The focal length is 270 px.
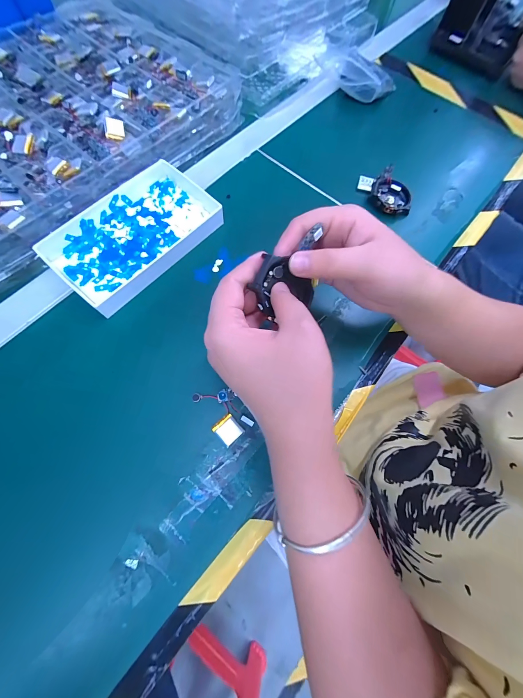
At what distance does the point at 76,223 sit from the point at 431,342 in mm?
387

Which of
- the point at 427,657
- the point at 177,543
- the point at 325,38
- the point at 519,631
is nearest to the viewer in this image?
the point at 519,631

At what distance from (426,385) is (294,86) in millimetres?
485

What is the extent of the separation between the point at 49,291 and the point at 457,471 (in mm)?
415

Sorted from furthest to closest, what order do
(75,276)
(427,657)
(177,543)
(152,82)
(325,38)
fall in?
(325,38) > (152,82) > (75,276) > (177,543) > (427,657)

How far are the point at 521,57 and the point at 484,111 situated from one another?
0.08 m

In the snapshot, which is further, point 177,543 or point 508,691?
point 177,543

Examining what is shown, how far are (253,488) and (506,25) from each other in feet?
2.68

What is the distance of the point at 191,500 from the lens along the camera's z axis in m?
0.23

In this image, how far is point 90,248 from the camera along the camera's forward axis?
301 mm

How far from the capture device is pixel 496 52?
1.436 feet

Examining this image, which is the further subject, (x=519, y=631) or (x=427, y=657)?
(x=427, y=657)

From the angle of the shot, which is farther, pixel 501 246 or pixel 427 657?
pixel 501 246

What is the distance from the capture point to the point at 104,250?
11.83 inches

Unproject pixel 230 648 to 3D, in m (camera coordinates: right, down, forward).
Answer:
(-0.085, 0.823, 0.737)

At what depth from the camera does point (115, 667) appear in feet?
0.66

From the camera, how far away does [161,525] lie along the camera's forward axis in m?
0.22

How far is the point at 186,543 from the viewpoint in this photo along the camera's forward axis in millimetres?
219

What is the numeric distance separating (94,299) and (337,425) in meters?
0.28

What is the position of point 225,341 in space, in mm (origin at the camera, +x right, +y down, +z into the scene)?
(-21, -4, 157)

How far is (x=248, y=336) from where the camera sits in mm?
157

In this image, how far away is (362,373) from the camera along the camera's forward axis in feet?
0.89

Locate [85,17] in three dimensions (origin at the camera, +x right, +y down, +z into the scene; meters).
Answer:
(-0.253, -0.477, 0.386)
